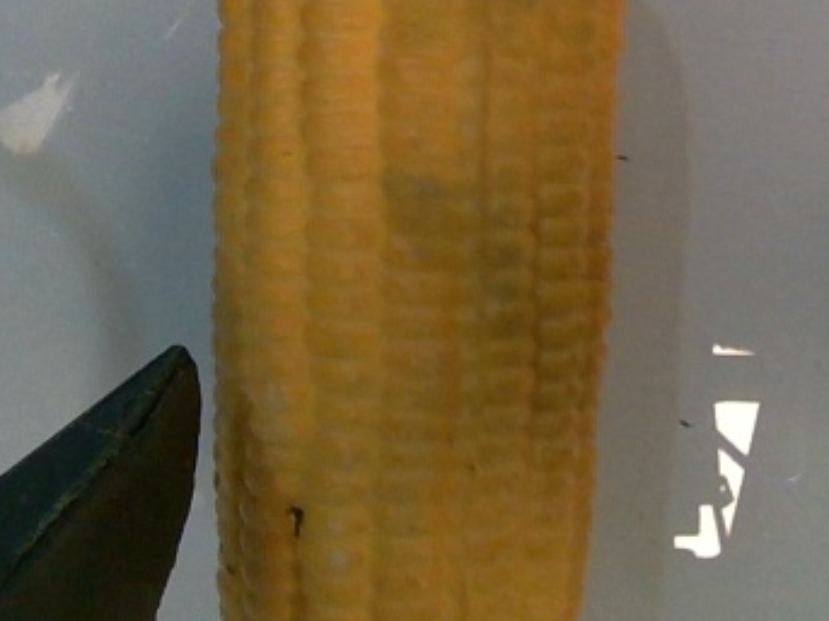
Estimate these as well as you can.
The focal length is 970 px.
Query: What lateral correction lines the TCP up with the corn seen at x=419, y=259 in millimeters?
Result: left 18 millimeters
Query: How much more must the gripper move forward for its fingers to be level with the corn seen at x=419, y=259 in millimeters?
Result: 8 millimeters
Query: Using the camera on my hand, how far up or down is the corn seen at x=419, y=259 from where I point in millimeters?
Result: up 11 millimeters
